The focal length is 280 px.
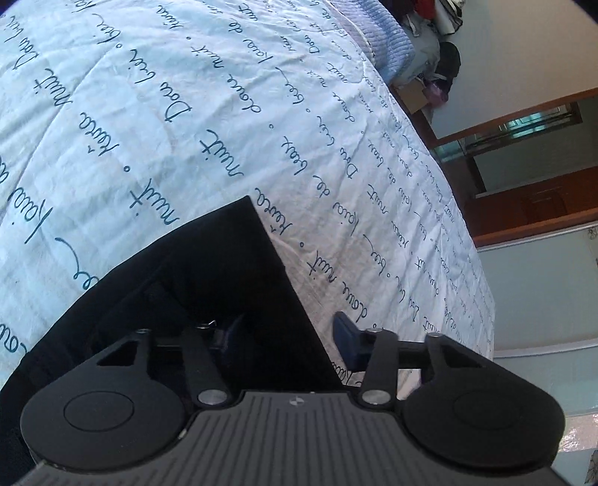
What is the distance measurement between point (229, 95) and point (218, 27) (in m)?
0.10

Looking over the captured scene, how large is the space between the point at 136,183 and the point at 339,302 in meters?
0.19

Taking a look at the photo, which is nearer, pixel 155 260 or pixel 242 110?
pixel 155 260

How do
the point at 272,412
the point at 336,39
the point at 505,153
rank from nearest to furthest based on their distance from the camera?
the point at 272,412 < the point at 336,39 < the point at 505,153

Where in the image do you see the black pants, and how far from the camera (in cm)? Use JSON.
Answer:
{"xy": [194, 292], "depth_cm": 15.6}

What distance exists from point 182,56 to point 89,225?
0.16 metres

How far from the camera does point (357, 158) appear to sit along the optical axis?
0.32m

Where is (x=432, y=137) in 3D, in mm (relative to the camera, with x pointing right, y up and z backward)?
(1187, 968, -2047)

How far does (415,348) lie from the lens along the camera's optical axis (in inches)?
3.57

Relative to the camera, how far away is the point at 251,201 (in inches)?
8.26

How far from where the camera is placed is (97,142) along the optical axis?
136 mm

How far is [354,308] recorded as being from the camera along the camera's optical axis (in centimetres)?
26.3

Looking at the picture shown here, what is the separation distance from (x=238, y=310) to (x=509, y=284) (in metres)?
1.42

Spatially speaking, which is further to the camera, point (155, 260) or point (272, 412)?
point (155, 260)

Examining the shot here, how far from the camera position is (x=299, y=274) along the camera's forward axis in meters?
0.23

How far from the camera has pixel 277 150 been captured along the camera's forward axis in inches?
9.29

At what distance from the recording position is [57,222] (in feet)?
0.39

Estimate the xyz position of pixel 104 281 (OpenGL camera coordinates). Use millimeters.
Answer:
(-106, -17, -129)
